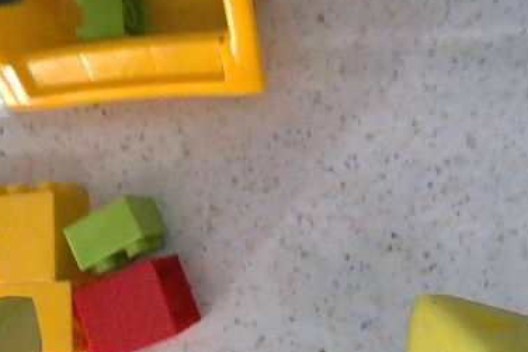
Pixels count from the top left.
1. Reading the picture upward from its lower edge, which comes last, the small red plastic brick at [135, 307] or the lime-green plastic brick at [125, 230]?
the lime-green plastic brick
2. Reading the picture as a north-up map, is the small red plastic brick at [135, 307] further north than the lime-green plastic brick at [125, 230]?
no
